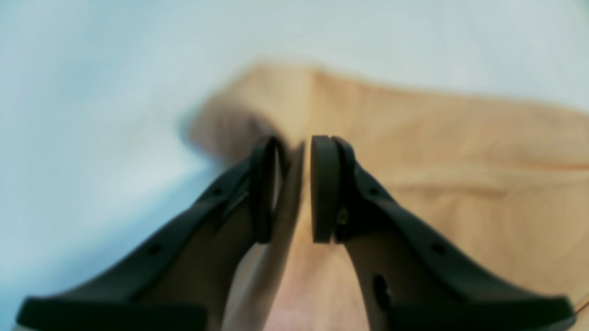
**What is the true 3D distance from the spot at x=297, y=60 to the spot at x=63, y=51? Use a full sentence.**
The spot at x=63, y=51 lies at a distance from the spot at x=297, y=60 of about 14.1 cm.

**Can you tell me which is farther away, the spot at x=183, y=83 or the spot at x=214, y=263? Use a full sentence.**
As for the spot at x=183, y=83 and the spot at x=214, y=263, the farther away is the spot at x=183, y=83.

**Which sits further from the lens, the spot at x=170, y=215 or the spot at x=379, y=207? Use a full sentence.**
Depth comparison of the spot at x=379, y=207 and the spot at x=170, y=215: the farther is the spot at x=170, y=215.

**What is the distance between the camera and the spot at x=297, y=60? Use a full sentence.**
The depth at the spot at x=297, y=60 is 17.3 cm.

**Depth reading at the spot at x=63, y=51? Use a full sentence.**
From the lens, the spot at x=63, y=51 is about 14.6 cm away.

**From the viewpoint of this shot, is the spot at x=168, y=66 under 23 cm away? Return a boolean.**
true

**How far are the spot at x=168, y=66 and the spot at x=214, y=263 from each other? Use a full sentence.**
The 3D distance between the spot at x=168, y=66 and the spot at x=214, y=263 comes to 13.2 cm.

